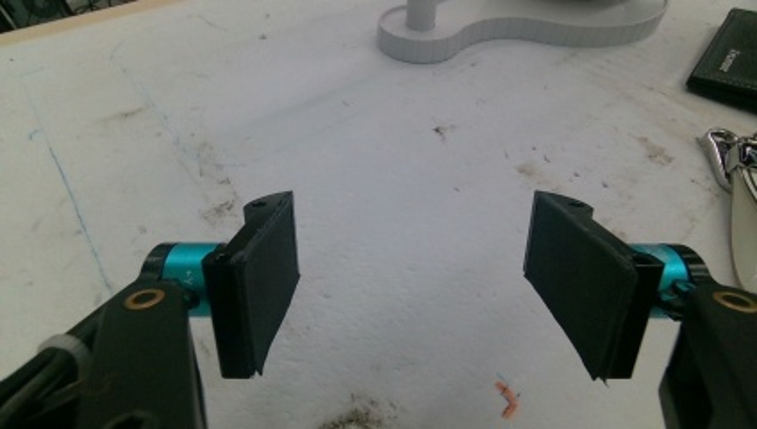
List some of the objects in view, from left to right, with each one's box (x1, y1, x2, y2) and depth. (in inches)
- gray plastic stand: [378, 0, 668, 63]; 10.1 in
- silver metal clasp: [702, 129, 757, 193]; 7.8 in

